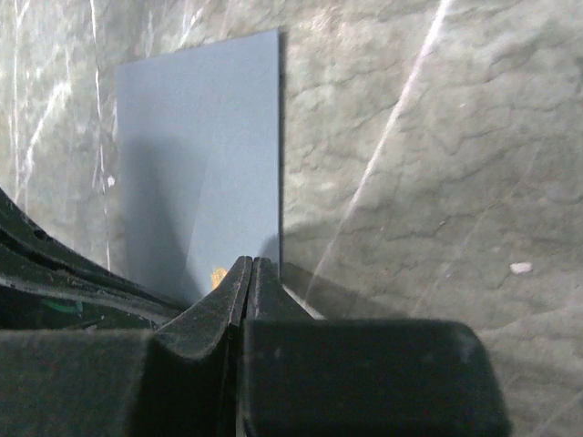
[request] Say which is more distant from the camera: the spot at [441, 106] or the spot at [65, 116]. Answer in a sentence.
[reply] Between the spot at [441, 106] and the spot at [65, 116], the greater distance from the camera belongs to the spot at [65, 116].
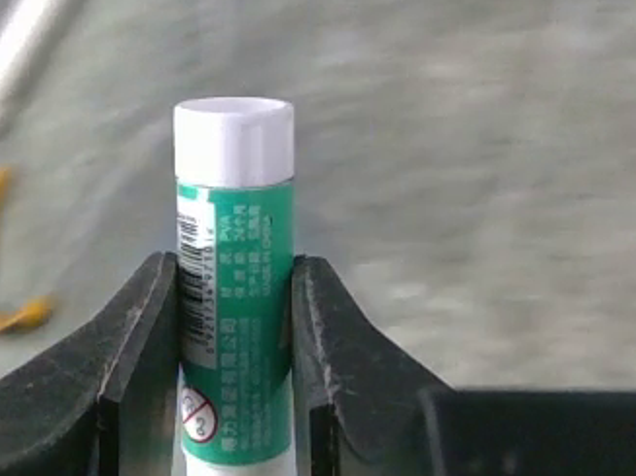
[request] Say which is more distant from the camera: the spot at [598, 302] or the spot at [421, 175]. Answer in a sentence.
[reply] Between the spot at [598, 302] and the spot at [421, 175], the greater distance from the camera belongs to the spot at [421, 175].
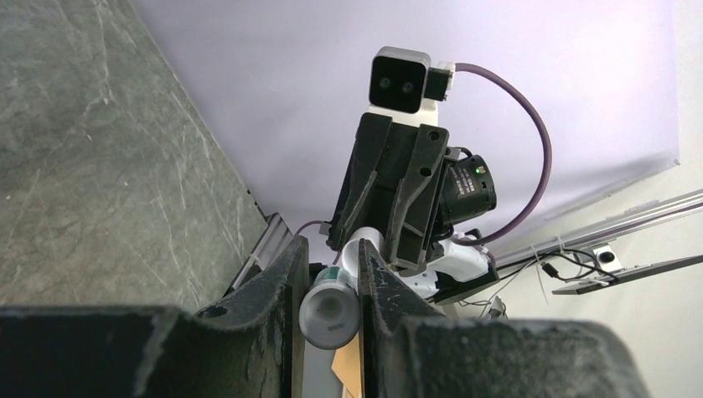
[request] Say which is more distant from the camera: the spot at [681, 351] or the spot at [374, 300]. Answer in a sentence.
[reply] Between the spot at [681, 351] and the spot at [374, 300], the greater distance from the camera belongs to the spot at [681, 351].
